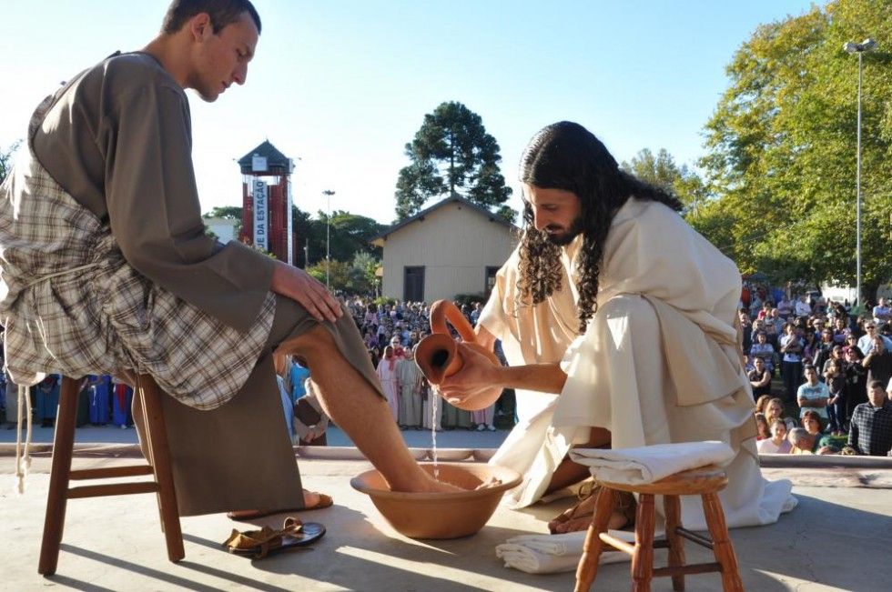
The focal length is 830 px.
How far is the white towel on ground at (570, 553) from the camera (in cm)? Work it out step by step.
Edges: (495, 547), (633, 540)
Real span ≈ 38.6 cm
Apparent span = √((633 - 495)² + (547 - 540)²) = 138 px
Depth = focal length · real span / apparent span = 830 · 38.6 / 138 = 232.2 cm
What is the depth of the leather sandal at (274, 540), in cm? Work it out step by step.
Edges: (223, 548), (324, 527)
Real span ≈ 31.6 cm
Apparent span = √((324 - 223)² + (548 - 527)²) = 103 px
Depth = focal length · real span / apparent span = 830 · 31.6 / 103 = 254.6 cm
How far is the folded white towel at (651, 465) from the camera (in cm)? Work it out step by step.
Edges: (572, 460), (734, 451)
Real span ≈ 36.3 cm
Apparent span = √((734 - 572)² + (460 - 451)²) = 162 px
Depth = focal length · real span / apparent span = 830 · 36.3 / 162 = 186.0 cm
